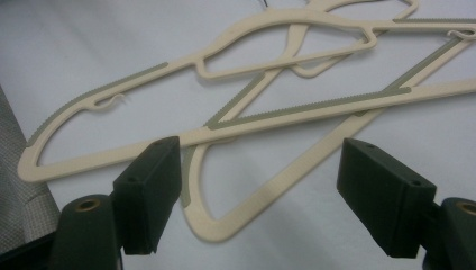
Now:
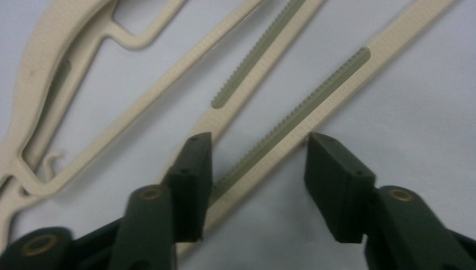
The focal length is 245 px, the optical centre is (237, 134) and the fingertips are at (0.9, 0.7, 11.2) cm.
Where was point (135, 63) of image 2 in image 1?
[303, 84]
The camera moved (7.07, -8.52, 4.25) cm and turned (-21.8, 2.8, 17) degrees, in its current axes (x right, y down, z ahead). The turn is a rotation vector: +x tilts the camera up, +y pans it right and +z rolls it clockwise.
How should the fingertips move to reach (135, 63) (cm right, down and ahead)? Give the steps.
In image 1: (303, 84)
Lens distortion: small
Corrected for the turn = (303, 84) rotated by (21.8, -2.8, -17) degrees = (265, -44)
Parallax in x = 265 - 135 = 130 px
Pixels from centre = 265 - 237 = 28 px
Depth = (focal length · move right - pixels from centre · move ahead) / parallax = (245 · 7.07 - 28 · 4.25) / 130 = (1732.15 - 119) / 130 = 1613.15 / 130 = 12.4 cm
Right of the camera = (x - centre x) · depth / focal length = (135 - 237) · 12.4 / 245 = -5.2 cm
Down from the camera = (y - centre y) · depth / focal length = (63 - 134) · 12.4 / 245 = -3.6 cm
Offset = (right, down, depth) - fingertips = (-5.2, -3.6, 12.4) - (0.9, 0.7, 11.2) = (-6.1, -4.3, 1.2) cm
Between the fingers? no
